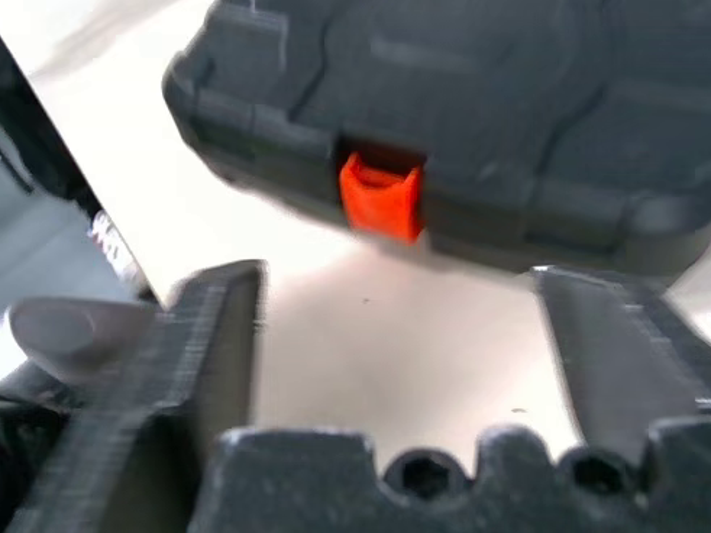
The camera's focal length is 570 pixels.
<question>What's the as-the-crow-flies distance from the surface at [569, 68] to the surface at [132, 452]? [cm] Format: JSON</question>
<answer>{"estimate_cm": 18.8}</answer>
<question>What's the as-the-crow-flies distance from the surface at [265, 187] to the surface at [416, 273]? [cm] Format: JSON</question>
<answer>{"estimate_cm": 7.3}</answer>
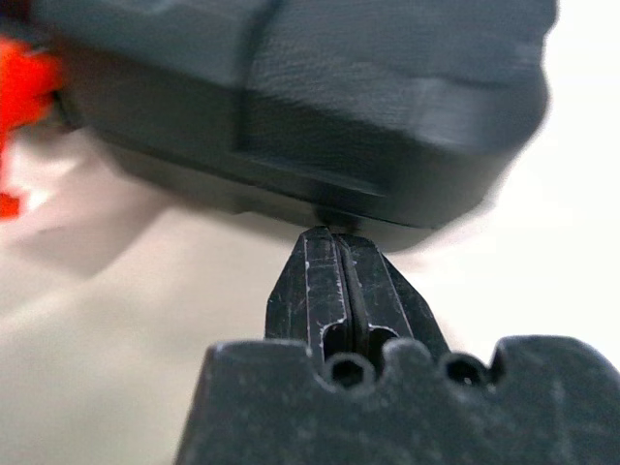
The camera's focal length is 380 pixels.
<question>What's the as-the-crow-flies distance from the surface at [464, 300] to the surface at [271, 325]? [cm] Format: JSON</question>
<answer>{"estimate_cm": 6.7}</answer>
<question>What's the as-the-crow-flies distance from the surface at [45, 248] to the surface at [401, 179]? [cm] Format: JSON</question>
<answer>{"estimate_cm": 10.0}</answer>
